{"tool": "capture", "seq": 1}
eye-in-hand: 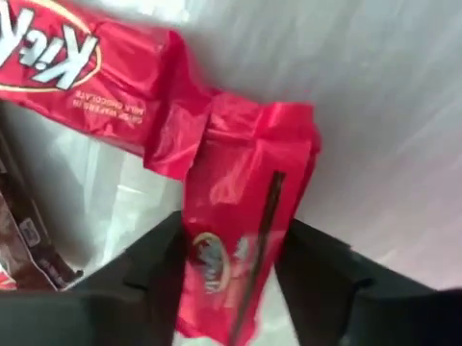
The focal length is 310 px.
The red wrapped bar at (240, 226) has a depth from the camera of 79 millimeters.
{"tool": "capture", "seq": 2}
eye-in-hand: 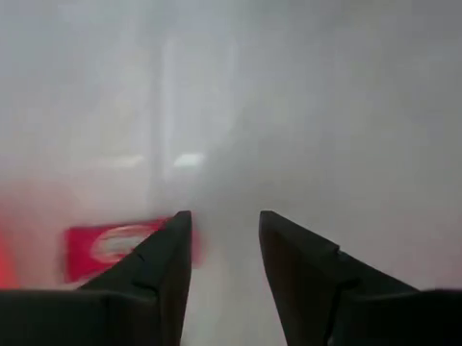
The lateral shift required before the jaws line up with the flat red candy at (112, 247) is 66 millimeters to the left.
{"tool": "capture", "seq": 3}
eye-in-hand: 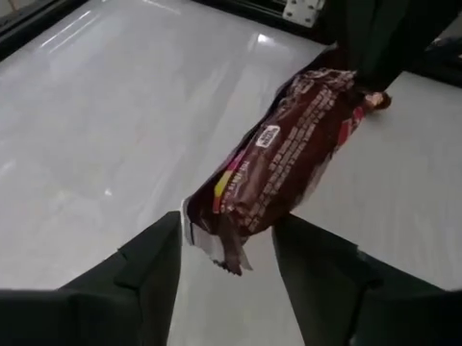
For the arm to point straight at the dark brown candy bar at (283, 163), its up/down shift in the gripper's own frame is 28 millimeters up.
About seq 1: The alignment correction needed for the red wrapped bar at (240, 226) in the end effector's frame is 0 millimeters to the right and 16 millimeters up.
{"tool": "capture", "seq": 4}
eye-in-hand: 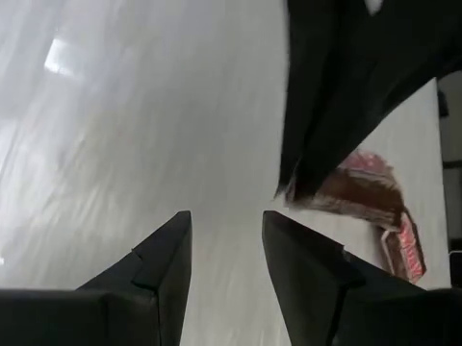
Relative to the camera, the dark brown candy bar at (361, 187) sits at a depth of 127 millimeters.
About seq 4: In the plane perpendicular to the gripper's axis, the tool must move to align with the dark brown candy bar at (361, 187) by 56 millimeters to the right and 8 millimeters up.
